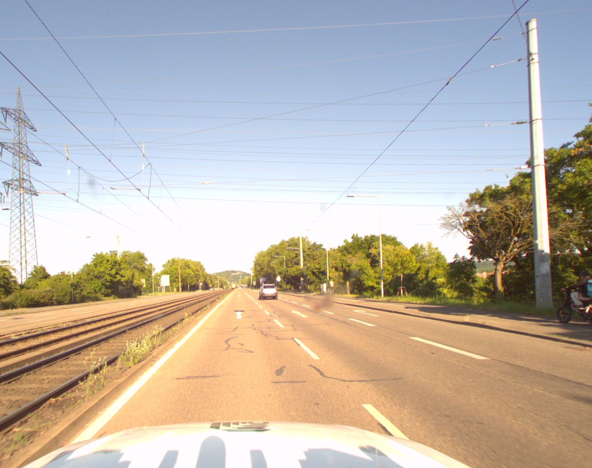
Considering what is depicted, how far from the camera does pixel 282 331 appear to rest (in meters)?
11.6

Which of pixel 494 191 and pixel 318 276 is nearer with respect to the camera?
pixel 494 191

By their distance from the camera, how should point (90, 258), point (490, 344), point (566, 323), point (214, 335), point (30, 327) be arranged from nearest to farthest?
point (490, 344) → point (214, 335) → point (566, 323) → point (30, 327) → point (90, 258)

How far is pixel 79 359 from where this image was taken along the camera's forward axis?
24.4 ft

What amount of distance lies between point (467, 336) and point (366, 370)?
5.52 m

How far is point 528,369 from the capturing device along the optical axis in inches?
262

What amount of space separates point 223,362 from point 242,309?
15.4 metres

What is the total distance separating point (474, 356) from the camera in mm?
7718

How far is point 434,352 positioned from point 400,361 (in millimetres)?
1467

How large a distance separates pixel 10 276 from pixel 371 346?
50210mm

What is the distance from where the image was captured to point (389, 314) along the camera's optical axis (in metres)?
17.4

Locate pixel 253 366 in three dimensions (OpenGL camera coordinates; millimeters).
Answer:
(-819, -2440, -6456)

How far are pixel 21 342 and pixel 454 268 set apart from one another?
2512 centimetres

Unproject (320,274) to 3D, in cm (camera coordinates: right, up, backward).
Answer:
(306, -582, -5248)

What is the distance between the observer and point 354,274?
40.8 metres

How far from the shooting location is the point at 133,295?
2644 inches

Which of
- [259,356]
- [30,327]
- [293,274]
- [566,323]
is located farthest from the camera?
[293,274]

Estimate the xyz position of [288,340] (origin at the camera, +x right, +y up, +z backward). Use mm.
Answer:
(-240, -2867, -9670)

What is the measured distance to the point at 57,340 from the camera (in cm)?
999

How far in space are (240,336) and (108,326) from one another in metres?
7.50

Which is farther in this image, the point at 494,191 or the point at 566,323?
the point at 494,191

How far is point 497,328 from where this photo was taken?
12.4 meters

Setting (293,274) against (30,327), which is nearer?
(30,327)
